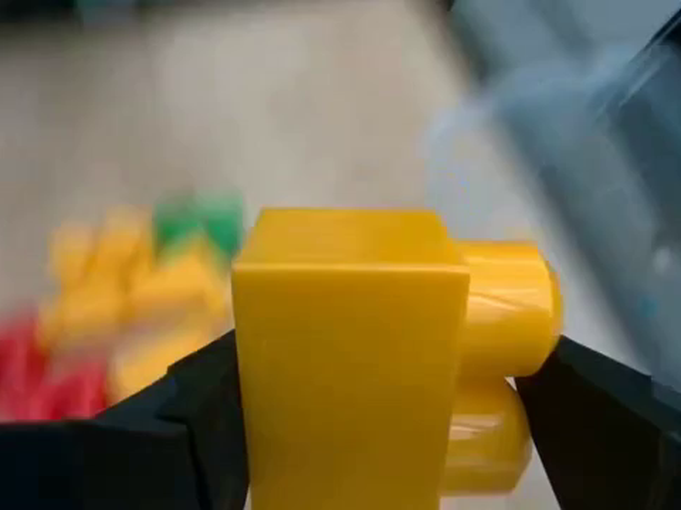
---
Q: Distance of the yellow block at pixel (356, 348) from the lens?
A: 0.075 m
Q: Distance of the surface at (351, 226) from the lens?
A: 0.091 m
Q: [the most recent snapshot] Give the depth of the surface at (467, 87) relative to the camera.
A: 0.472 m
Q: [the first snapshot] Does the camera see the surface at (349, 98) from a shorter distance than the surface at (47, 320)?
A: No
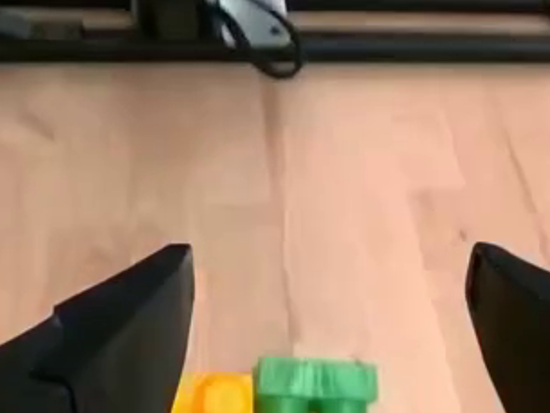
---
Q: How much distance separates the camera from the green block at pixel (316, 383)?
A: 0.311 m
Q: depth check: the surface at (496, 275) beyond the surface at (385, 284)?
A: No
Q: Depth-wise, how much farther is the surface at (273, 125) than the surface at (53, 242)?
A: 0.059 m
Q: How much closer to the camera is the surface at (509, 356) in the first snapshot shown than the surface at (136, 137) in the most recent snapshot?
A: 0.319 m
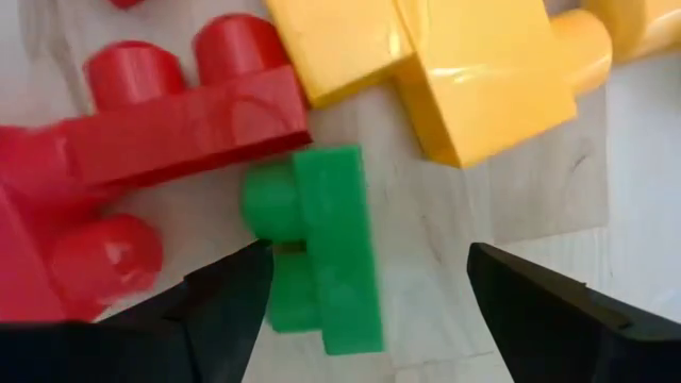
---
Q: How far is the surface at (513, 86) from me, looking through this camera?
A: 0.099 m
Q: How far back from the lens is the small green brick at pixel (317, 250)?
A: 0.102 m
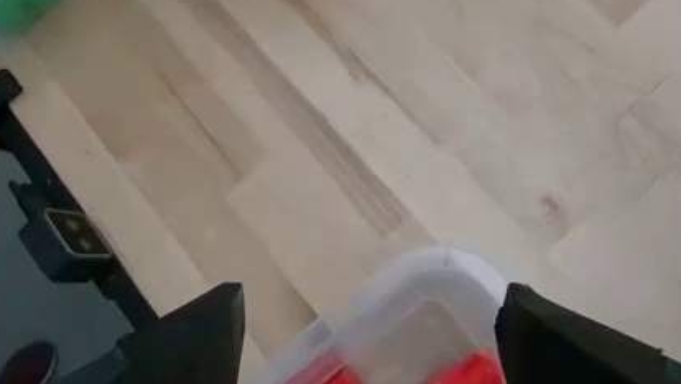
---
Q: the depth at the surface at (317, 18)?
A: 0.404 m
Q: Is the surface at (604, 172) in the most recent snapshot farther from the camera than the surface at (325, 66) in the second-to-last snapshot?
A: Yes
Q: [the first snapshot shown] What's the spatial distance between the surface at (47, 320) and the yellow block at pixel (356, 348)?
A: 0.321 m
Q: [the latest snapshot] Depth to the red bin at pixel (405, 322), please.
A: 0.359 m
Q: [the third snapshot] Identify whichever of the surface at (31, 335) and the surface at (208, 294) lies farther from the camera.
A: The surface at (208, 294)
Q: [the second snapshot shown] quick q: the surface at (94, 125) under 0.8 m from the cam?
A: Yes
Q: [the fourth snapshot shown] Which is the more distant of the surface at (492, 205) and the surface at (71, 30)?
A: The surface at (71, 30)
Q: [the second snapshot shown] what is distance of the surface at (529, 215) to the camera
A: 0.414 m
